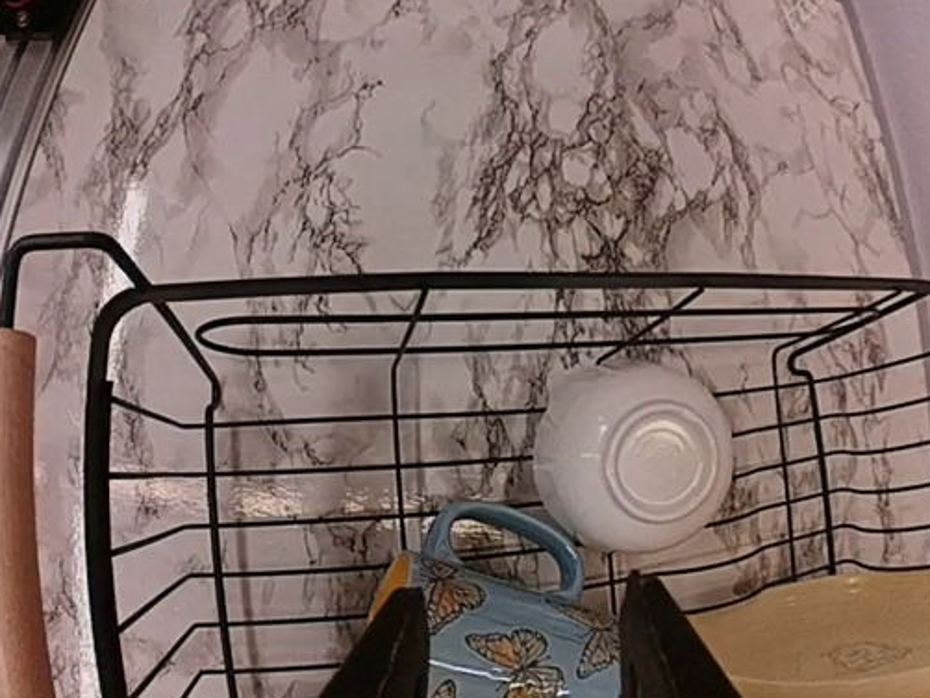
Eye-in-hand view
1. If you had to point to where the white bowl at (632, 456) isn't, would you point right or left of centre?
left
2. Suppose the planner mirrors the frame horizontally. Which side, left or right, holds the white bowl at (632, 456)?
left
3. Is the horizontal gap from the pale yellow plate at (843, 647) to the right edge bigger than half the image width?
no
